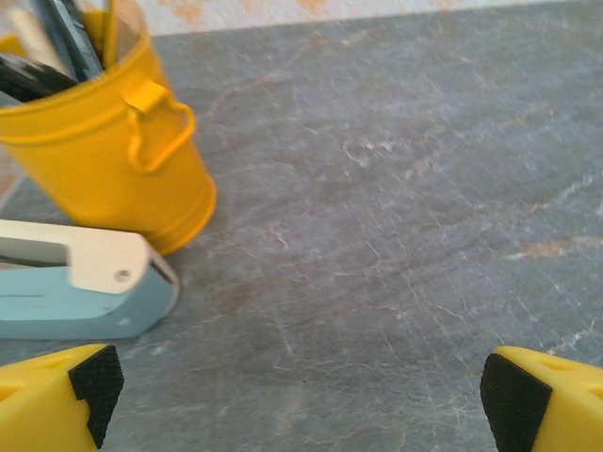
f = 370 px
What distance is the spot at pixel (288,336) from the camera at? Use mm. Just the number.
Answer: 196
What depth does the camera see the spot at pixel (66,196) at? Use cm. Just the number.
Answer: 19.5
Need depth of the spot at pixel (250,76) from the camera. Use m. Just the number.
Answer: 0.361
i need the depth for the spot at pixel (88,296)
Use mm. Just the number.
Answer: 182
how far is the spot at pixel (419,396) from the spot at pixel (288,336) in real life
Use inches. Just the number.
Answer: 2.7
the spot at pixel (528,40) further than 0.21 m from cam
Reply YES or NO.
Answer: YES.
